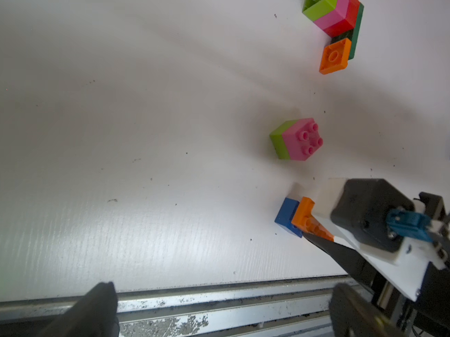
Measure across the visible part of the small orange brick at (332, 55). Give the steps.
Real size ≈ 3.3 cm
Edge pixels: (323, 53), (348, 59)
Size in the image = √((348 − 323)² + (59 − 53)²) = 26 px
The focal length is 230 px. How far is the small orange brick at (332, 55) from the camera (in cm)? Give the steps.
Distance = focal length × real size ÷ size in the image = 230 × 3.3 ÷ 26 = 29.2 cm
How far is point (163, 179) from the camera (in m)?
0.205
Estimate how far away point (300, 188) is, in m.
0.288
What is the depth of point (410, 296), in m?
0.167
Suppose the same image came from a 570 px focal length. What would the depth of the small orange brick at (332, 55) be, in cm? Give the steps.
Distance = focal length × real size ÷ size in the image = 570 × 3.3 ÷ 26 = 72.3 cm
